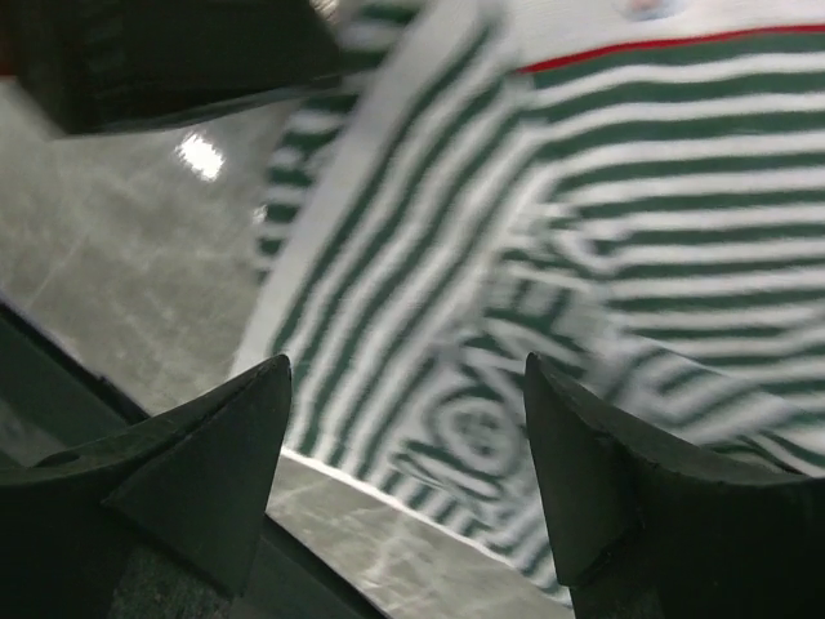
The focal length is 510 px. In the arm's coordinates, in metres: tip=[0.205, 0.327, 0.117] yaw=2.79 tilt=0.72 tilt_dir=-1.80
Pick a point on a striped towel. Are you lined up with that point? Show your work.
Striped towel: pixel (606, 206)
Where the gripper would land, going straight down: (431, 321)
Offset right in the image ≈ 0.079 m
Offset up in the image ≈ 0.050 m
Image right, in the arm's axes = (cos(yaw), sin(yaw)) = (cos(2.79), sin(2.79)) = (-0.939, 0.344)
Image up, in the arm's axes = (-sin(yaw), cos(yaw)) = (-0.344, -0.939)
Move = offset right × image right + offset up × image up = 0.079 × (-0.939, 0.344) + 0.050 × (-0.344, -0.939) = (-0.091, -0.020) m
Goal = tip + move = (0.205, 0.327) + (-0.091, -0.020) = (0.114, 0.307) m
Length of the move = √((-0.091)² + (-0.020)²) = 0.093 m
Lined up (within 0.02 m)? 0.093 ≥ 0.02, so no
